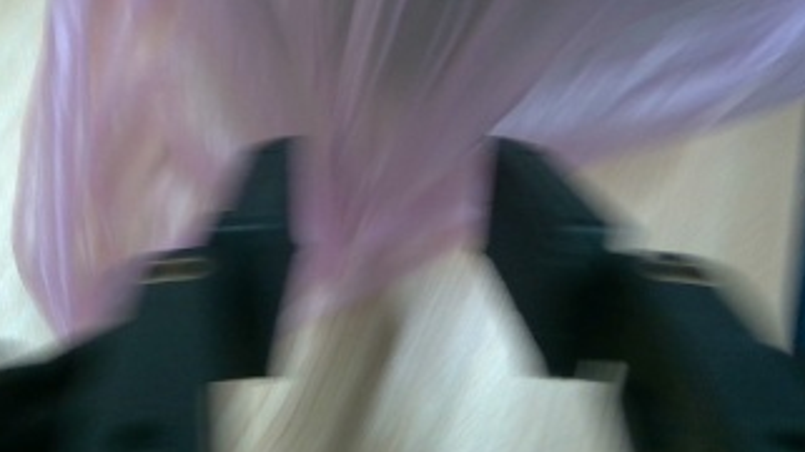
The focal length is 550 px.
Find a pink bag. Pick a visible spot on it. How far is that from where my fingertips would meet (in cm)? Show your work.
Where the fingertips would meet: pixel (397, 186), depth ~ 11.2 cm
Pink bag: pixel (369, 126), depth ~ 13.5 cm
Forward = object depth - fingertip depth = 13.5 - 11.2 = 2.3 cm
Right of the fingertips ~ -0.5 cm
Down from the fingertips ~ -1.4 cm
Total distance = sqrt(forward**2 + right**2 + down**2) = sqrt(2.3**2 + (-0.5)**2 + (-1.4)**2) = 2.7 cm
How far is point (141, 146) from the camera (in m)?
0.142
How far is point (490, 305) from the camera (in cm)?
13.9
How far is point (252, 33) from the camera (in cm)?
15.0
